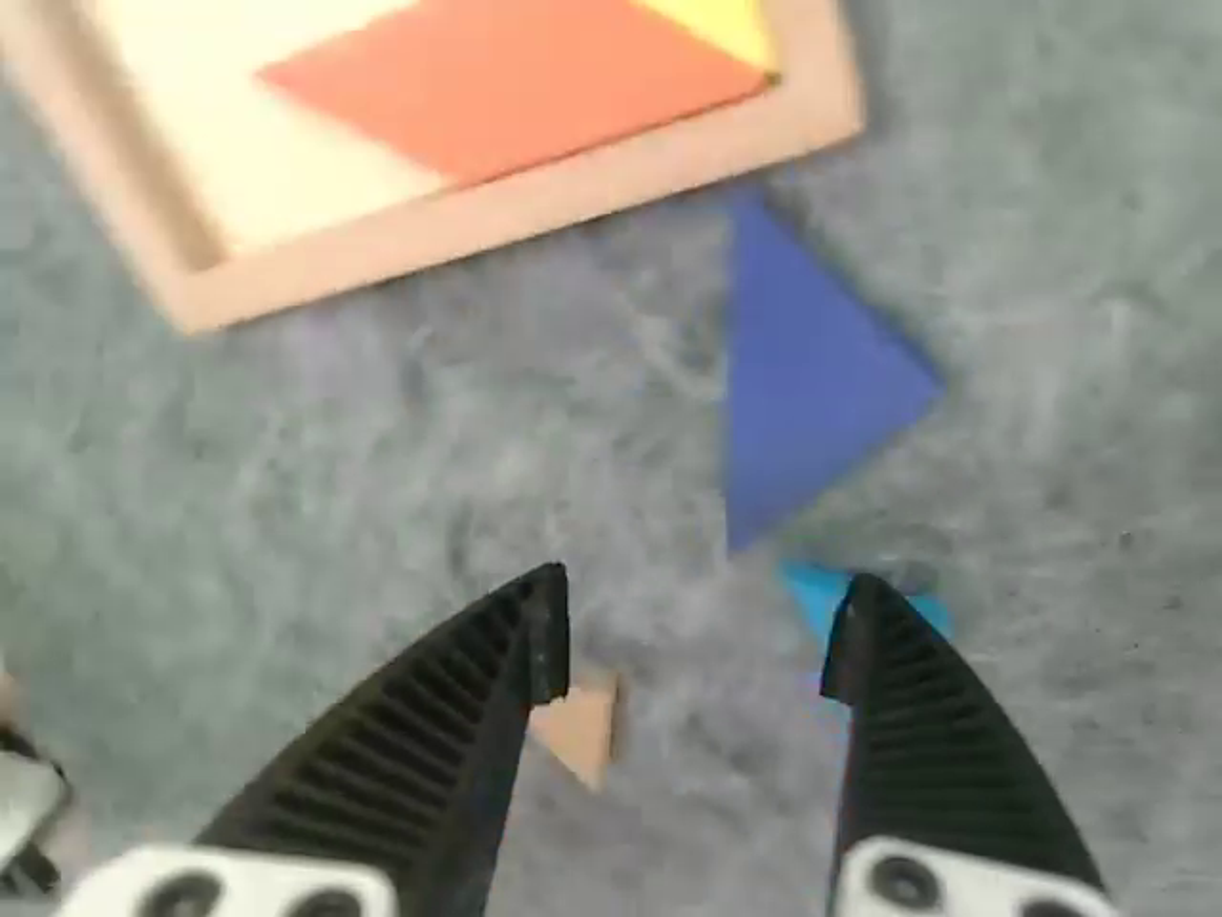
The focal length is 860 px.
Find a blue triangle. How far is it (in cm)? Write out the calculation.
Pixel: (812, 383)
Endpoints: (730, 368), (935, 373)
Size in the image = sqrt((935 - 730)**2 + (373 - 368)**2) = 205 px
Actual size ~ 3.4 cm
Depth = focal length * actual size / size in the image = 860 * 3.4 / 205 = 14.3 cm
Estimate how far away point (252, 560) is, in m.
0.195
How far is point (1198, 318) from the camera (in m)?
0.139
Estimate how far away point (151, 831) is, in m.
0.255
